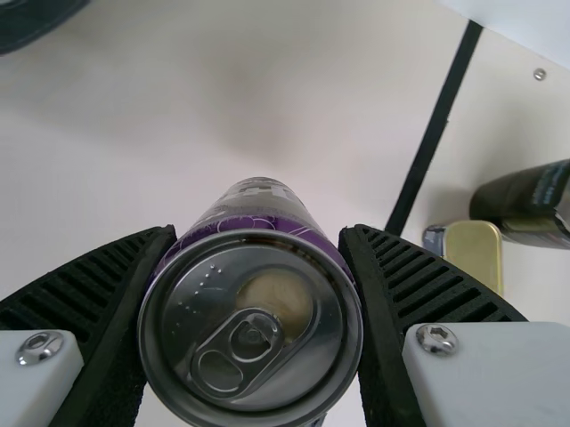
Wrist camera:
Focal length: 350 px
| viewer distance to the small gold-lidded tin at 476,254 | 32 cm |
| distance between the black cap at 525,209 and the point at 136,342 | 31 cm |
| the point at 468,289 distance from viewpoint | 8 cm |
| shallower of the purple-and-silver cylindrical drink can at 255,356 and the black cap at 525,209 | The purple-and-silver cylindrical drink can |
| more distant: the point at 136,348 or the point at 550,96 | The point at 550,96 |
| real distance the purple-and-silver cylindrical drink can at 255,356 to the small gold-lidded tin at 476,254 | 30 cm |
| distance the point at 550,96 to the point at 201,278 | 46 cm |
